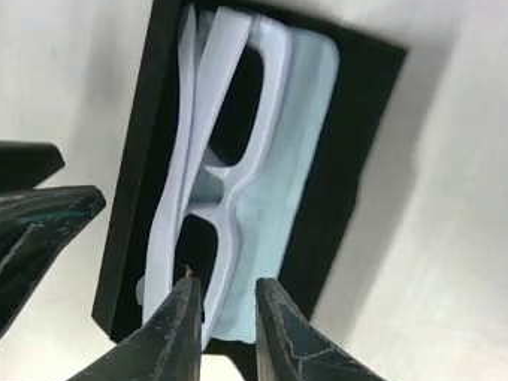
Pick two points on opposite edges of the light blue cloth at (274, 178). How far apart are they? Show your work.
Physical size ≈ 13.6 cm
Edges: (227, 339), (318, 34)
Size in the image = sqrt((318 - 227)^2 + (339 - 34)^2) = 318 px
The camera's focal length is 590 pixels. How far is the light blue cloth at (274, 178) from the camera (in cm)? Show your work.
Distance = focal length * physical size / size in the image = 590 * 13.6 / 318 = 25.2 cm
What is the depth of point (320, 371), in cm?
8.7
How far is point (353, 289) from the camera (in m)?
0.242
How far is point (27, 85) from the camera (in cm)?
30.0
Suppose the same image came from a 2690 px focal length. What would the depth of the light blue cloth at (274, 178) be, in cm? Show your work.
Distance = focal length * physical size / size in the image = 2690 * 13.6 / 318 = 115.0 cm
